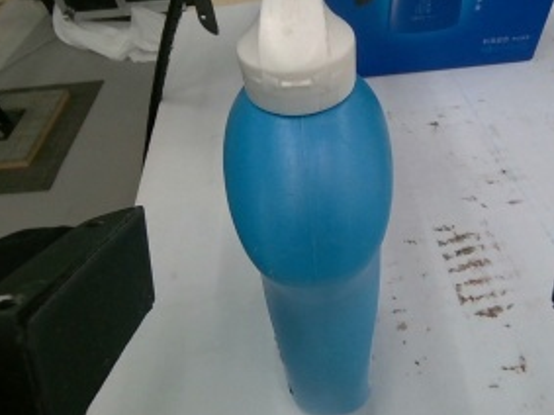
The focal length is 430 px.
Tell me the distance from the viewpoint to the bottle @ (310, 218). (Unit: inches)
I'd estimate 4.4 inches.
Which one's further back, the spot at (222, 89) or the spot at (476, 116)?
The spot at (222, 89) lies farther out.
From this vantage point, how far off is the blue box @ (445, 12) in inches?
Around 14.6 inches.
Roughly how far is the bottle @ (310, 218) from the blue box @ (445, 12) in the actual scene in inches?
13.6 inches
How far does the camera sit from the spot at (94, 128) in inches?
Estimated at 60.5 inches.
